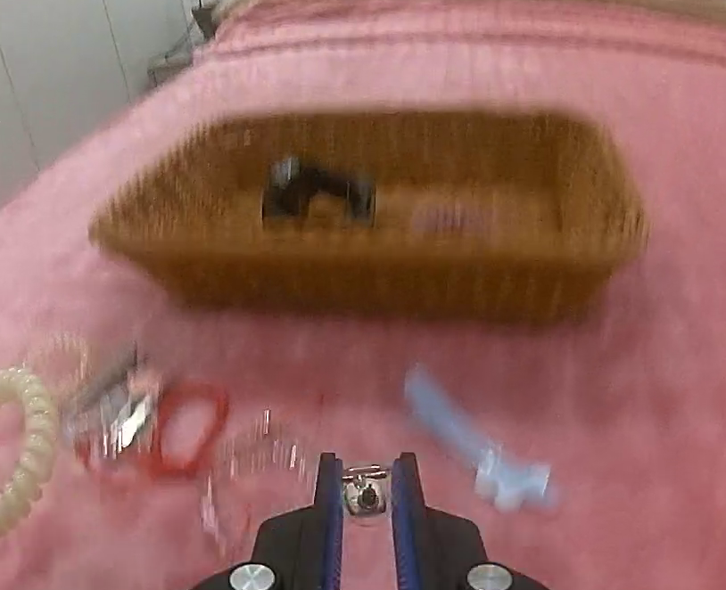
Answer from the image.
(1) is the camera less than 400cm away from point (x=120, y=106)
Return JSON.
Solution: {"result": true}
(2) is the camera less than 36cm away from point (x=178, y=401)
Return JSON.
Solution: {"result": true}
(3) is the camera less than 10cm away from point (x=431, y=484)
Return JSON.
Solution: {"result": false}
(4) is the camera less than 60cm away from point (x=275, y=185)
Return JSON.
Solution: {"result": true}
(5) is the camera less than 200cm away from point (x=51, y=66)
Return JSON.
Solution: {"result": true}
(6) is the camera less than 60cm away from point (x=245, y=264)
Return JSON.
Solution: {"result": true}
